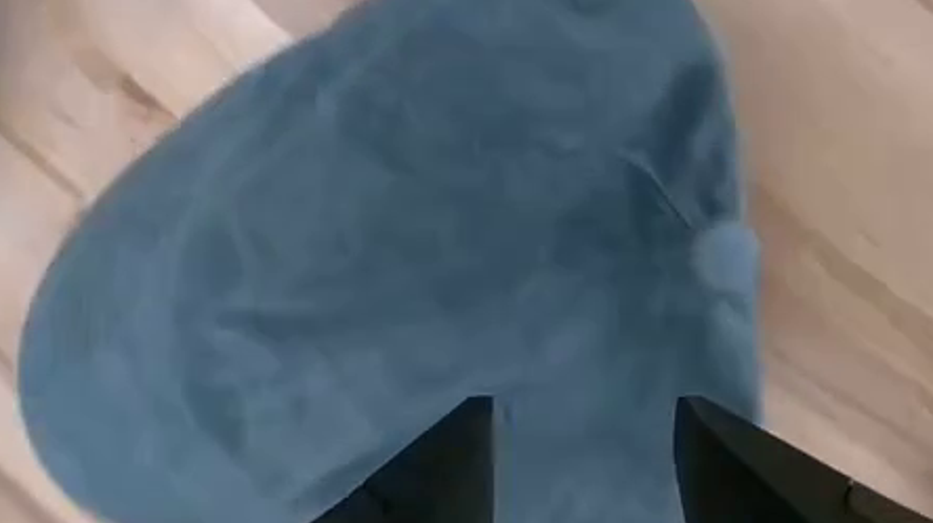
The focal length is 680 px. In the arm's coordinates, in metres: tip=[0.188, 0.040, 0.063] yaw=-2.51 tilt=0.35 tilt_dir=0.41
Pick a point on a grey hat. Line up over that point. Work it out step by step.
Grey hat: at (425, 227)
Spot straight below the gripper: (664, 307)
Error right in the picture ~ -0.062 m
Error up in the picture ~ 0.018 m
Picture right, in the arm's axes = (cos(yaw), sin(yaw)) = (cos(-2.51), sin(-2.51)) = (-0.807, -0.590)
Picture up, in the arm's axes = (-sin(yaw), cos(yaw)) = (0.590, -0.807)
Move = error right * picture right + error up * picture up = -0.062 * (-0.807, -0.590) + 0.018 * (0.590, -0.807) = (0.061, 0.022) m
Target = tip + move = (0.188, 0.040) + (0.061, 0.022) = (0.249, 0.062) m
Distance to move = sqrt(0.061**2 + 0.022**2) = 0.065 m
Lined up already (within 0.02 m)? 0.065 >= 0.02, so no
